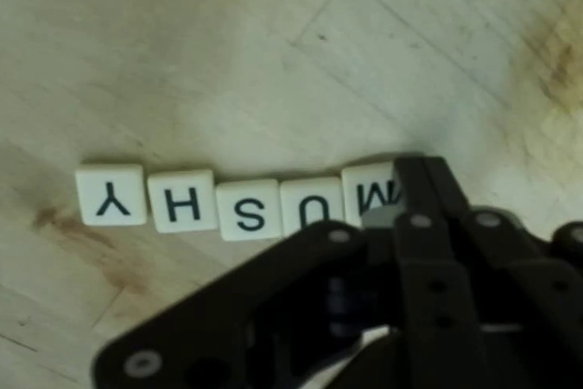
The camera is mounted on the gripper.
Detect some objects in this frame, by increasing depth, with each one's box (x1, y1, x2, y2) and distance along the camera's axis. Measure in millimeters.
white letter tile: [75, 164, 148, 226]; 167 mm
white letter tile: [148, 170, 218, 233]; 169 mm
white letter tile: [217, 179, 282, 241]; 172 mm
white letter tile: [280, 177, 344, 236]; 172 mm
white letter tile: [342, 162, 401, 226]; 173 mm

